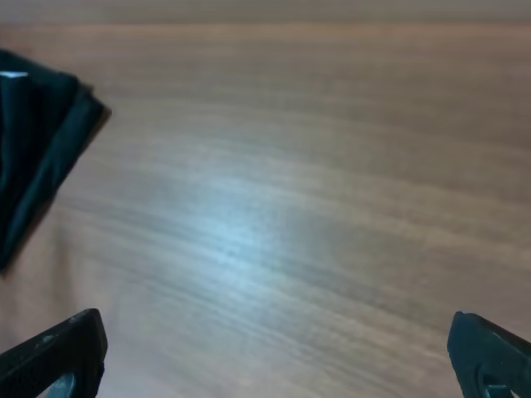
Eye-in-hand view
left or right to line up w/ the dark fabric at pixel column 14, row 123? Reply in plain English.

Left, as far as I can tell.

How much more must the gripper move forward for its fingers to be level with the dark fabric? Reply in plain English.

Around 312 mm to go.

